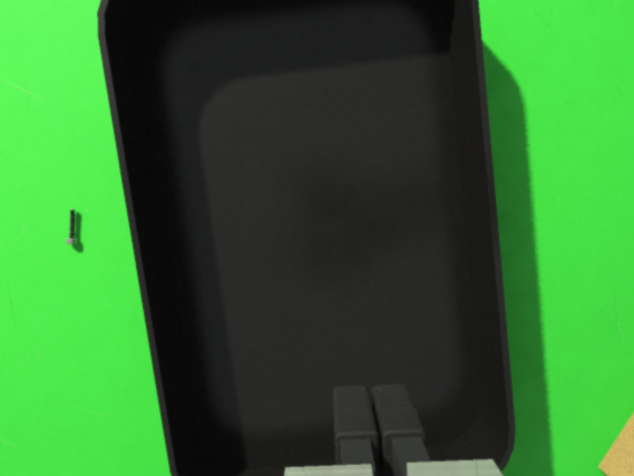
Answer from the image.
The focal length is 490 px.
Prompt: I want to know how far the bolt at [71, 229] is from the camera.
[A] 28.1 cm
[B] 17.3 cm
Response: A

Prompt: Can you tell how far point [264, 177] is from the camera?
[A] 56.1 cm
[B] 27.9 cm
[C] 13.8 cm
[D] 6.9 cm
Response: B

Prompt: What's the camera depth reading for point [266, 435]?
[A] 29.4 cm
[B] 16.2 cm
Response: A

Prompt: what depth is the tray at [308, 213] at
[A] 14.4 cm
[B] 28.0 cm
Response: B

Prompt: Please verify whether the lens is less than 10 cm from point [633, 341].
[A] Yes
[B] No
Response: B

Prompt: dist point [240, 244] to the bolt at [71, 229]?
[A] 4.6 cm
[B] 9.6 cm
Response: B

